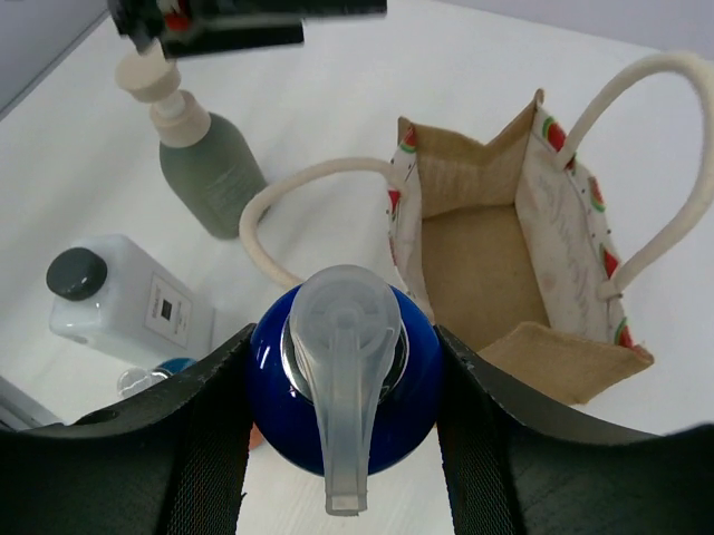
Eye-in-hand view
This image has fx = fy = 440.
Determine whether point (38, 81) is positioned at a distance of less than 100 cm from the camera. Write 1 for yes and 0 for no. 1
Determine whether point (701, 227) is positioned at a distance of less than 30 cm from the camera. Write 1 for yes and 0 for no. 0
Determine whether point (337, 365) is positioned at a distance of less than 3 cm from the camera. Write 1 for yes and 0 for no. 0
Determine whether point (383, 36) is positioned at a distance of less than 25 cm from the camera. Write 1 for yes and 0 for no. 0
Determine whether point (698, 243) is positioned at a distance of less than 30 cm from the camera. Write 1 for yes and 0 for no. 0
